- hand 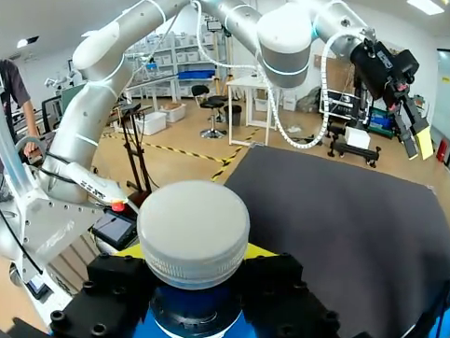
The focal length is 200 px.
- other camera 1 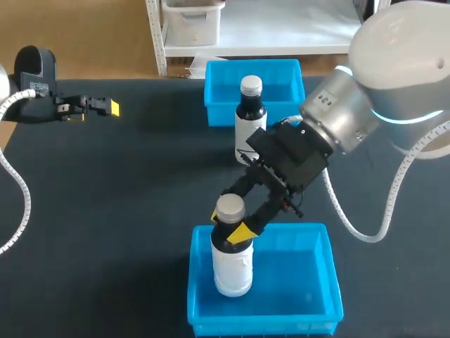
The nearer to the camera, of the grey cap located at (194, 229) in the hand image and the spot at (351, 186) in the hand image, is the grey cap located at (194, 229) in the hand image.
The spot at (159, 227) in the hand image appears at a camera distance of 6.7 cm.
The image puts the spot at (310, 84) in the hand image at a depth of 338.2 cm.
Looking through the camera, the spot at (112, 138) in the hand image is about 249.9 cm away.
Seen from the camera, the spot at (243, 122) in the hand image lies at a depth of 289.1 cm.
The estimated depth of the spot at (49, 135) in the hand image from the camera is 82.5 cm.
